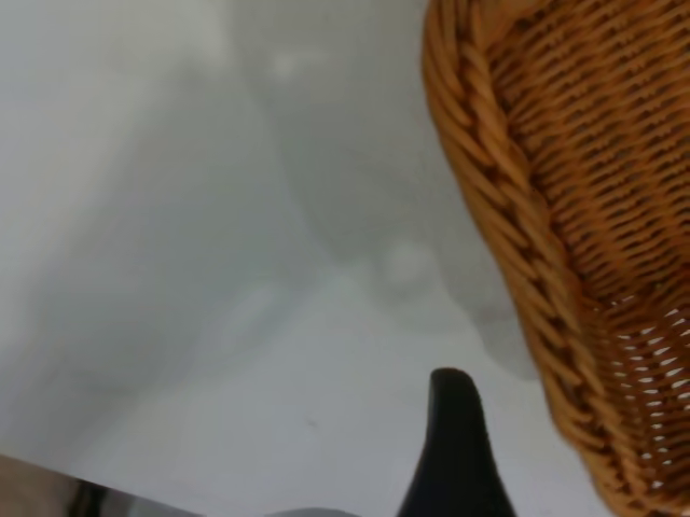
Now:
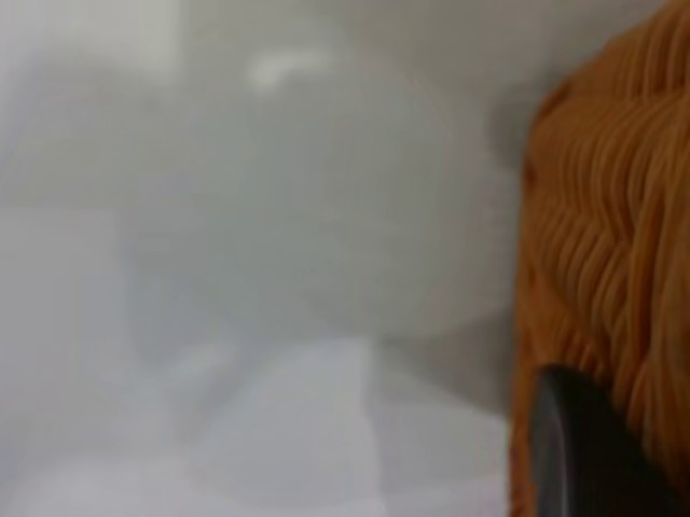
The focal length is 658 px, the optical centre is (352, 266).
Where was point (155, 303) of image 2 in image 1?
[317, 177]
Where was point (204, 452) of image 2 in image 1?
[342, 296]
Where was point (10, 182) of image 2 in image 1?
[231, 83]
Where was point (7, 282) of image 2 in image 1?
[222, 155]
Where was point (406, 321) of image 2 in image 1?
hidden
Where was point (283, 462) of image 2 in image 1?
[397, 310]
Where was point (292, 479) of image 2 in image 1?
[404, 325]
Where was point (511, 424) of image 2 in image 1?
on the gripper
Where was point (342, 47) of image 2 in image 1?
out of view
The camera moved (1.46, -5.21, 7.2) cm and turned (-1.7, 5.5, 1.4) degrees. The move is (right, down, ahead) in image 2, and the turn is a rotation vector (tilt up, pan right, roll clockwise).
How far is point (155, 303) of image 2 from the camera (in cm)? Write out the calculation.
Same point in image 1: (317, 177)
Lens distortion: small
Corrected for the turn = (317, 177) rotated by (1.7, -5.5, -1.4) degrees = (250, 158)
Disparity in y = 158 - 303 = -145 px
Pixels from centre = 158 - 266 = -108 px
Depth = (focal length * move down - pixels from centre * move ahead) / disparity = (658 * (-5.21) - (-108) * 7.2) / (-145) = (-3428.18 - (-777.6)) / (-145) = -2650.58 / (-145) = 18.3 cm
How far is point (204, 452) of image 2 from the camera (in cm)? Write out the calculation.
Same point in image 1: (342, 296)
Lens distortion: small
Corrected for the turn = (342, 296) rotated by (1.7, -5.5, -1.4) degrees = (279, 278)
Disparity in y = 278 - 452 = -174 px
Pixels from centre = 278 - 266 = 12 px
Depth = (focal length * move down - pixels from centre * move ahead) / disparity = (658 * (-5.21) - 12 * 7.2) / (-174) = (-3428.18 - 86.4) / (-174) = -3514.58 / (-174) = 20.2 cm
